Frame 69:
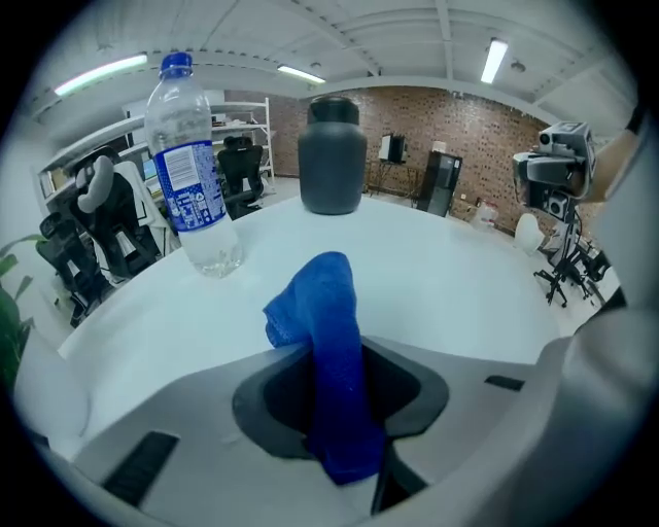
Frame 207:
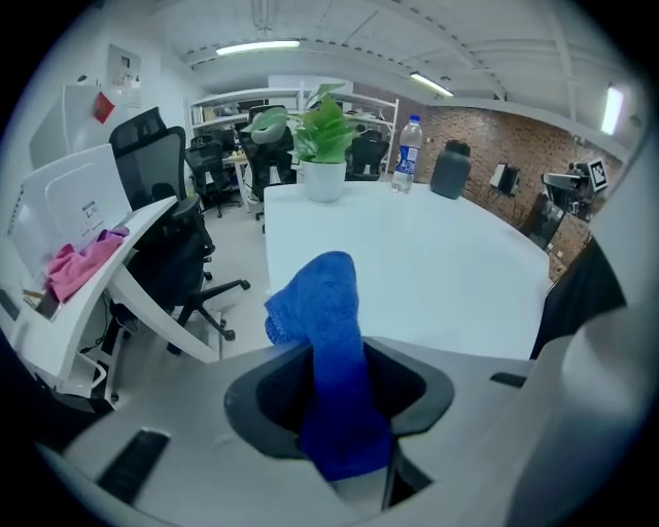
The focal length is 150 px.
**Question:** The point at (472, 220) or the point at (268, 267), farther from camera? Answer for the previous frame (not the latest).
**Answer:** I'd go with the point at (472, 220).

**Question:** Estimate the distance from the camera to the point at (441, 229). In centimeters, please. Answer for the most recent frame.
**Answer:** I'd say 28.2 cm.

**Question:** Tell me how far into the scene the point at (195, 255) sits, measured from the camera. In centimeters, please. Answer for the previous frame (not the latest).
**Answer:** It's 13.7 cm away.

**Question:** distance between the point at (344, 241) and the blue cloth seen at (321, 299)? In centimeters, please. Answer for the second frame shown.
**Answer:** Straight line: 13.6 cm.

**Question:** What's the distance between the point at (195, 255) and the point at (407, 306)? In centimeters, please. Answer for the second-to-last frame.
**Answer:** About 23.0 cm apart.

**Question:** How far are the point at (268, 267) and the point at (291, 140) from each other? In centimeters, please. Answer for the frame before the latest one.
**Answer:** My estimate is 516.0 cm.

